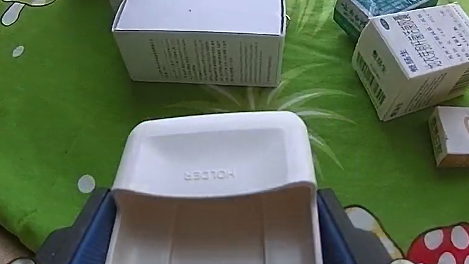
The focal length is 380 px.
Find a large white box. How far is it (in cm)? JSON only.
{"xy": [202, 42], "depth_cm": 18.0}
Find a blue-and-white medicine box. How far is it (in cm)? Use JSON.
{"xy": [424, 61], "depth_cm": 16.0}
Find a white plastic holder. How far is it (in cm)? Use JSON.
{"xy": [208, 253], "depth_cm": 10.1}
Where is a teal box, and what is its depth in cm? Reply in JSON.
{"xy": [390, 0], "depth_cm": 19.8}
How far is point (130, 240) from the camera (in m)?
0.106
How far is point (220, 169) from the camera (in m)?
0.108
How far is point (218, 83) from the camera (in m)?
0.206
